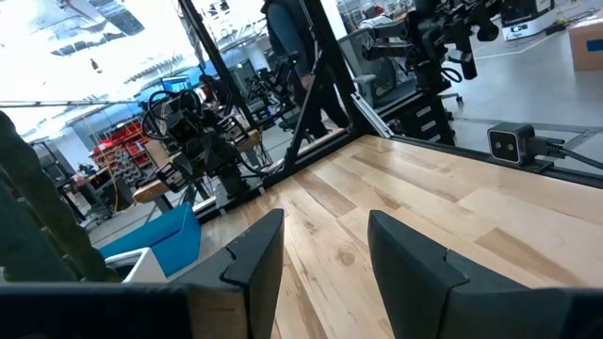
Relative to the camera, the point at (126, 82) sits at a depth of 4055 millimetres.
The point at (238, 139) is at a depth of 612 millimetres.
The segment joining the point at (452, 302) and the point at (42, 143) has a length of 5192 millimetres.
The segment joining the point at (409, 109) and the point at (520, 180) has a length of 487 millimetres.
Comparing the point at (41, 45) and the point at (452, 302), the more distant object is the point at (41, 45).
